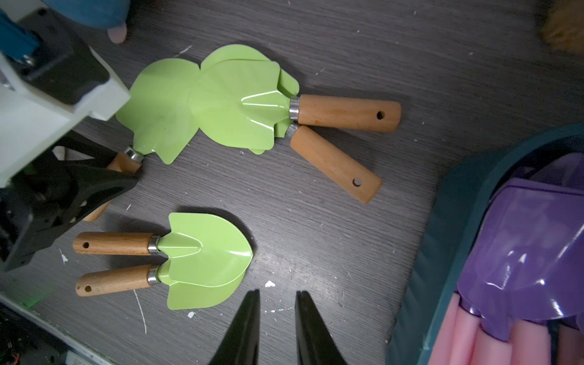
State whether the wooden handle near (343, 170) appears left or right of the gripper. right
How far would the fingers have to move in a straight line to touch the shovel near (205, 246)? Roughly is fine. approx. 15cm
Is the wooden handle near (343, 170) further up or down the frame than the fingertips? up
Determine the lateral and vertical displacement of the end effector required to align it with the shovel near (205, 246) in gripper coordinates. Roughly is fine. left by 8cm and down by 7cm
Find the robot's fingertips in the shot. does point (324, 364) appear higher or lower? lower
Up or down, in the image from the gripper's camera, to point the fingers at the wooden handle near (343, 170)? up
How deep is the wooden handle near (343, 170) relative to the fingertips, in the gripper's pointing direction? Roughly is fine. approx. 8cm
